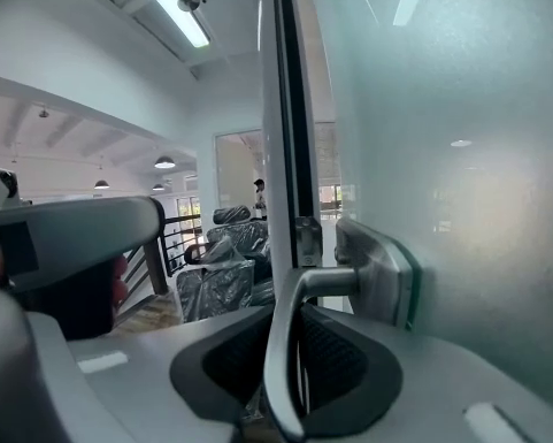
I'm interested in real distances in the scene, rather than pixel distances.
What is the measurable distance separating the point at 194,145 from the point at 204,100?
99.7 centimetres

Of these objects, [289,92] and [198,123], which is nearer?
[289,92]

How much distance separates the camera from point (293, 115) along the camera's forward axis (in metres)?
0.234

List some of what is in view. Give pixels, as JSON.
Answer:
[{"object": "handle", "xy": [281, 368]}]

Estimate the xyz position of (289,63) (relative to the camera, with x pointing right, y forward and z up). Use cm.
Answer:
(1.5, 22.2, 25.2)

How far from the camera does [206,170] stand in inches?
136.14

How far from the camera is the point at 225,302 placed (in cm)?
102.5

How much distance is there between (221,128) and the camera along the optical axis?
3253mm

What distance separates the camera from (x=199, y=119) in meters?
3.276

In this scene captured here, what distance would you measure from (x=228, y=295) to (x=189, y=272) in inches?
13.47

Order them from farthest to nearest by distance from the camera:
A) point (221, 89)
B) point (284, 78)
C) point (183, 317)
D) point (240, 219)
point (221, 89) → point (240, 219) → point (183, 317) → point (284, 78)

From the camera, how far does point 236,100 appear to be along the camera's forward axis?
121.90 inches

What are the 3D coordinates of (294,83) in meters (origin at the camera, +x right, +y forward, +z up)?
(0.024, 0.227, 0.214)

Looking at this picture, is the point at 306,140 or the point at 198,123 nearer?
the point at 306,140

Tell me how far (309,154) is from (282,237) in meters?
0.127

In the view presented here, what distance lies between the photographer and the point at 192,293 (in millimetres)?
1074

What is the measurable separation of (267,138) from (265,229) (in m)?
1.434

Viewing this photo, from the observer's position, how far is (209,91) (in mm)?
3121
